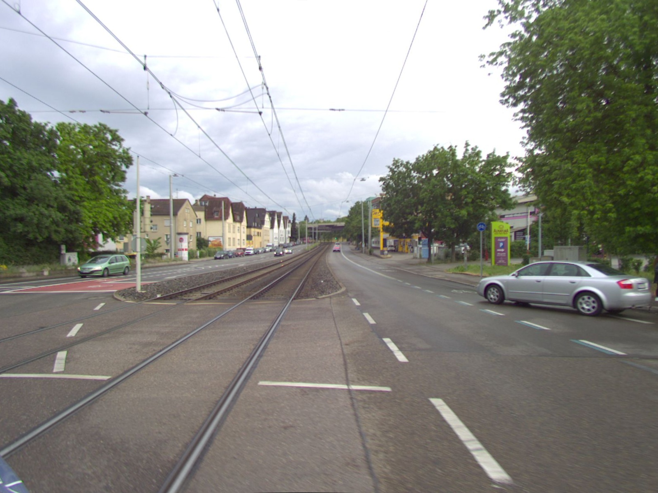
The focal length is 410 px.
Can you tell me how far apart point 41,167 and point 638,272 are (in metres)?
42.7

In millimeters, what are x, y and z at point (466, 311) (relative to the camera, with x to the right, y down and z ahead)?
(3325, 1544, 10212)

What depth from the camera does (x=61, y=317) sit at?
28.5 feet

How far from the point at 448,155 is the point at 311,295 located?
2960cm

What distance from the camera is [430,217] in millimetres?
42105

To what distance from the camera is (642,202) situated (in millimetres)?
14312

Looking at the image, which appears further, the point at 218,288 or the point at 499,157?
the point at 499,157

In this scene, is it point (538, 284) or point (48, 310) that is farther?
point (538, 284)

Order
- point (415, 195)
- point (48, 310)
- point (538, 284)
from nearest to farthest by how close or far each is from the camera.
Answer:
point (48, 310), point (538, 284), point (415, 195)

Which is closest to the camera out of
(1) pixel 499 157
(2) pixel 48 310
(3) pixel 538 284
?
(2) pixel 48 310

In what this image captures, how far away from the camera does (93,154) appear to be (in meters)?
38.0

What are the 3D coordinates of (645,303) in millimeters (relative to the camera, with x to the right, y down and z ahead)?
(7512, 1322, 10227)

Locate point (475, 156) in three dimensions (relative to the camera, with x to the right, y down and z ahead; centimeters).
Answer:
(1388, -828, 3983)

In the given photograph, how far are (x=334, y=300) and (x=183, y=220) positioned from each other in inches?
2822

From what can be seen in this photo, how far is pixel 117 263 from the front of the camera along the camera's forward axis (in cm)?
2865

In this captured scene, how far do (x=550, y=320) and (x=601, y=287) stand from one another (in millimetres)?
2632

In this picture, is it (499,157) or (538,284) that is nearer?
(538,284)

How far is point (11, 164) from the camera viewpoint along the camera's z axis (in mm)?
30835

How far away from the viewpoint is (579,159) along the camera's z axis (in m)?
15.1

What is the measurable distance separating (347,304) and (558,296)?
228 inches

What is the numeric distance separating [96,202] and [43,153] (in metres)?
5.72

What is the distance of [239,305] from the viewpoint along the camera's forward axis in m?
10.8

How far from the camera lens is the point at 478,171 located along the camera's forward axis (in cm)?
3957
